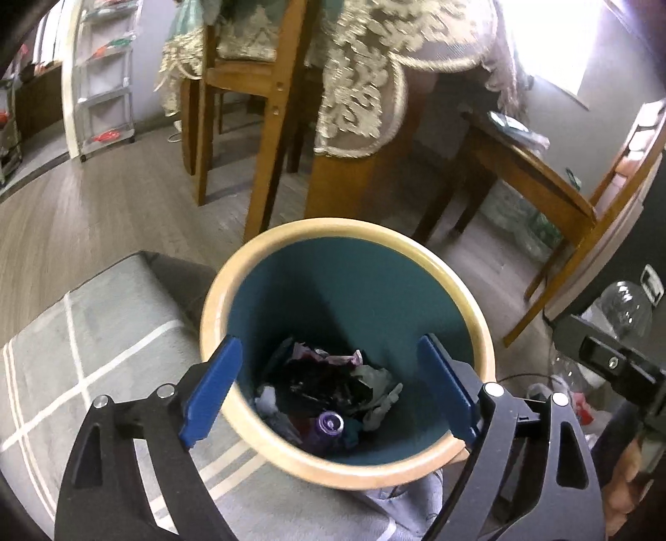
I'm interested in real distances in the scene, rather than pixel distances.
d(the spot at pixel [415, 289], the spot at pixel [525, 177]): 37.0 centimetres
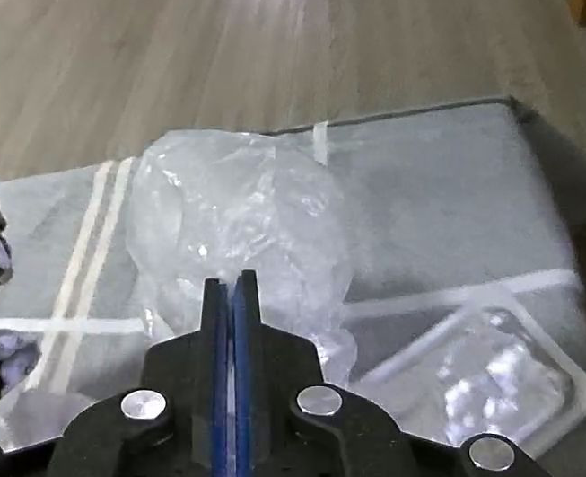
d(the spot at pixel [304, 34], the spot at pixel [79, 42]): 43.5 centimetres
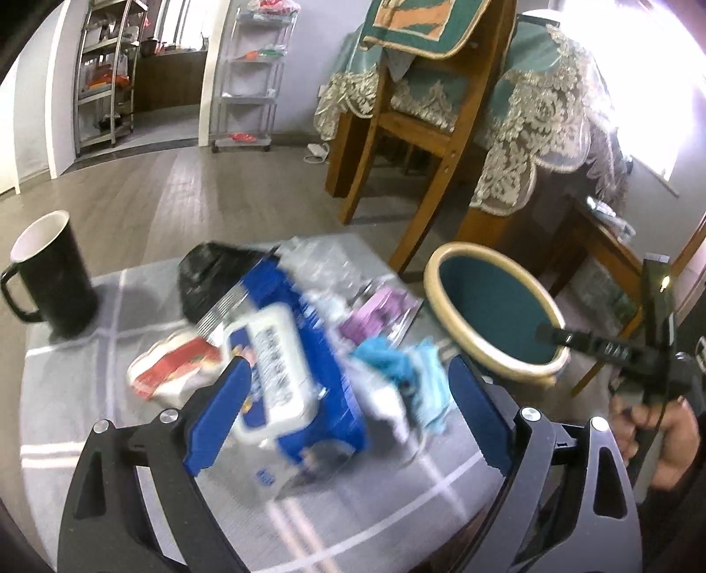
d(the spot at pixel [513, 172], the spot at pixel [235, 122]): 152.7 centimetres
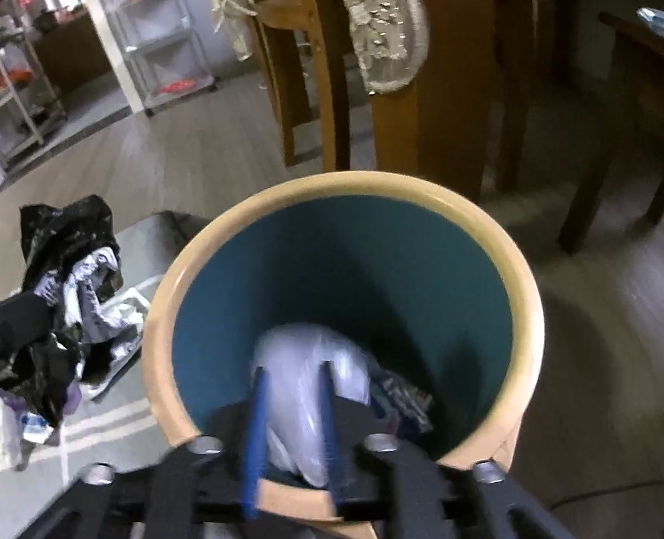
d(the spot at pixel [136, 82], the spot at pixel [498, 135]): 151.2 centimetres
